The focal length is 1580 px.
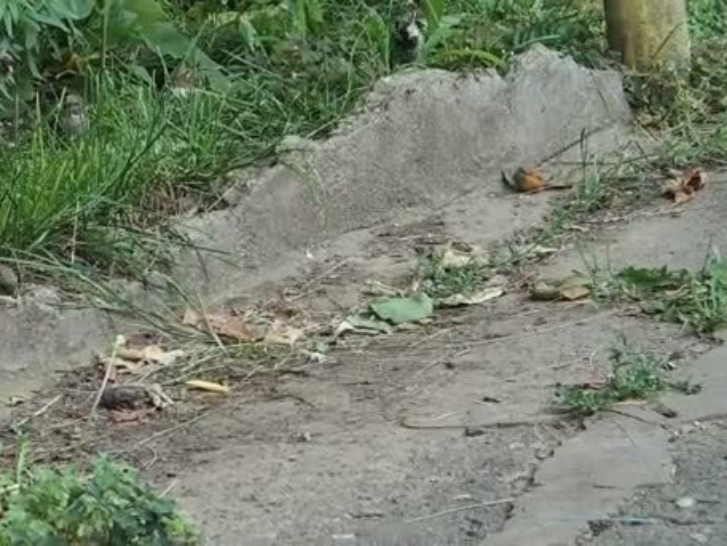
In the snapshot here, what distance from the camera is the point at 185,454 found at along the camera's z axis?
3.29 metres

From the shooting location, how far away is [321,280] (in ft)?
15.0

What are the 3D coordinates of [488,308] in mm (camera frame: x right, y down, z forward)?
(338, 97, 4277)

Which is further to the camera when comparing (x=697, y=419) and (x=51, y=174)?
(x=51, y=174)

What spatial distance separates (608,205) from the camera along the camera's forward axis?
5.26 m

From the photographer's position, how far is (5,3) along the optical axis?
434 cm

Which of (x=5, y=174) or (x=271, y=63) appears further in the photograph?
(x=271, y=63)

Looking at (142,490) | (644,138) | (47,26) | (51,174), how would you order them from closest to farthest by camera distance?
(142,490)
(51,174)
(47,26)
(644,138)

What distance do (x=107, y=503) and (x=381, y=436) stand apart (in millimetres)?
987

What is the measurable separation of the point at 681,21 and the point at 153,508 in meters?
4.34

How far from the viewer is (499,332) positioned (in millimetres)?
4002

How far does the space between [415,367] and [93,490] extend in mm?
1469

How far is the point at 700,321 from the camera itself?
3795 millimetres

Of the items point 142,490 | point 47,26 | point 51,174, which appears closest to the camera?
point 142,490

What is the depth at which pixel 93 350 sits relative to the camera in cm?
392

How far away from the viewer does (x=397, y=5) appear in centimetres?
571

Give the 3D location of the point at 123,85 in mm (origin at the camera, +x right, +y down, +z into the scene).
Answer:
(-765, -597, 5007)

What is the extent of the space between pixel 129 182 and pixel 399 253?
0.92 metres

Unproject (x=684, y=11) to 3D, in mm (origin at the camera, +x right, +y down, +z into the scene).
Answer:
(1267, -1029, 6263)

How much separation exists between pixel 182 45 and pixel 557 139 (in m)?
1.52

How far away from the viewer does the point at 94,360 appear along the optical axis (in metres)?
3.89

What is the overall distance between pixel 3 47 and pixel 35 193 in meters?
0.64
